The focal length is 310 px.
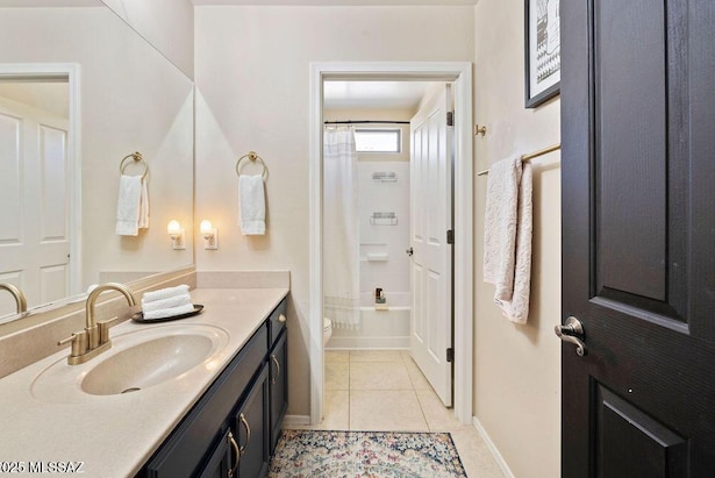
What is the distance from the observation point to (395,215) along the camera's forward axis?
3455 mm

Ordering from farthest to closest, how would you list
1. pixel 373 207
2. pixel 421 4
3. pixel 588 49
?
pixel 373 207 > pixel 421 4 > pixel 588 49

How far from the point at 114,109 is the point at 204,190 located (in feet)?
2.13

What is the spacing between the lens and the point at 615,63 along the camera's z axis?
70 cm

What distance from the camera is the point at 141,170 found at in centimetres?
144

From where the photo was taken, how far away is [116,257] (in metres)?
1.29

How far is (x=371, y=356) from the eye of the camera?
2.84 m

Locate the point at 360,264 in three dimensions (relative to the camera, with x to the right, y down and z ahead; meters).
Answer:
(0.04, 0.28, 3.44)

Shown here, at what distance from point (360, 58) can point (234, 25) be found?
77cm

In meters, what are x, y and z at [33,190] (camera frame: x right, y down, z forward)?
(-0.96, -0.14, 0.90)

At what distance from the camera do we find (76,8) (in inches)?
42.6

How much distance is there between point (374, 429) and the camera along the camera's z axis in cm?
181

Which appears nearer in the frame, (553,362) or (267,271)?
(553,362)

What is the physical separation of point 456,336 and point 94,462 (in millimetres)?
1756

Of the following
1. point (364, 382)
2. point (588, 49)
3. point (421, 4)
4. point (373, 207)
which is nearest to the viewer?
point (588, 49)

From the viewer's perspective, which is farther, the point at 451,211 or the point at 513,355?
the point at 451,211

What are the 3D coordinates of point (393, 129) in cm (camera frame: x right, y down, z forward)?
(40, -122, 348)

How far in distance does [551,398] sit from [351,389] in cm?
142

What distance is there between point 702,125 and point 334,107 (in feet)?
10.3

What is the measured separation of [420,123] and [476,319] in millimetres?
1570

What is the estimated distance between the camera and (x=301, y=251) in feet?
6.10

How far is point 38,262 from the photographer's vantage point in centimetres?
94

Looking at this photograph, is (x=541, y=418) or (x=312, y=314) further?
(x=312, y=314)
